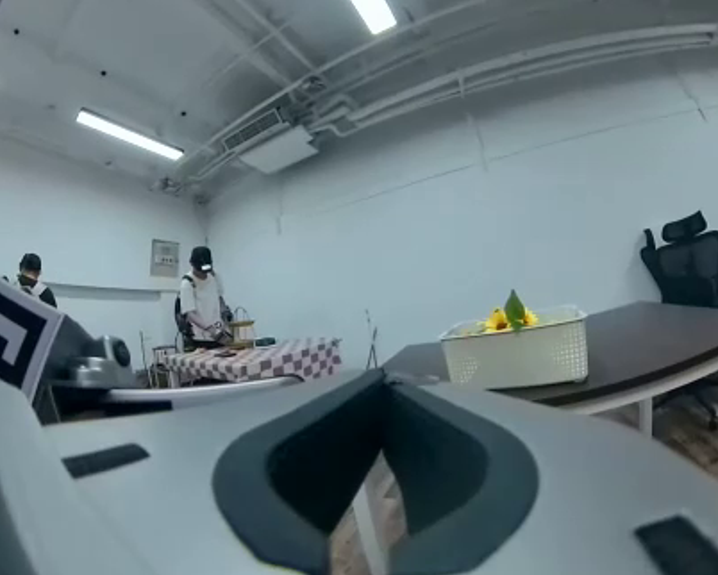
> Find the depth of the spot at pixel 136,163. Reply in plain English.
The distance from the camera to the spot at pixel 136,163 is 2.93m.
> Find the depth of the spot at pixel 415,236. Reply in plain English.
The distance from the camera to the spot at pixel 415,236 is 2.48m.
> Find the depth of the spot at pixel 265,111. Reply in plain English.
The distance from the camera to the spot at pixel 265,111 is 2.55m.
> Find the depth of the spot at pixel 236,52. Reply in plain English.
The distance from the camera to the spot at pixel 236,52 is 1.87m.
> Find the depth of the spot at pixel 454,38. Reply in plain English.
The distance from the camera to the spot at pixel 454,38 is 1.67m.
